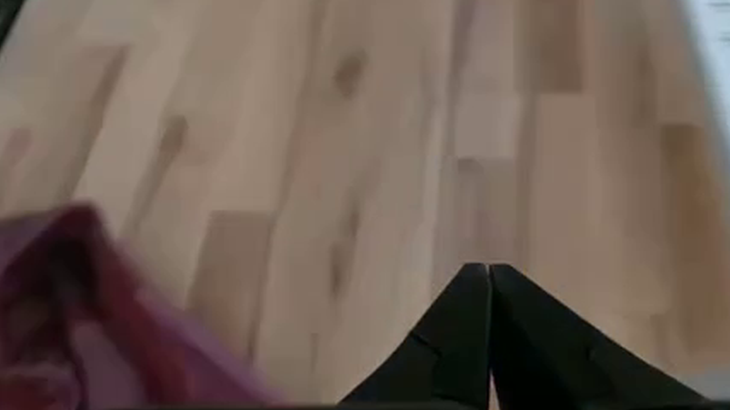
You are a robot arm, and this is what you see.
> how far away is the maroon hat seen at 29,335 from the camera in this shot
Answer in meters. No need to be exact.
approximately 0.31 meters
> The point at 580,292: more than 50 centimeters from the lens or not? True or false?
false
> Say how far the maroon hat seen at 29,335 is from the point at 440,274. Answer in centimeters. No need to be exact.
approximately 21 centimeters
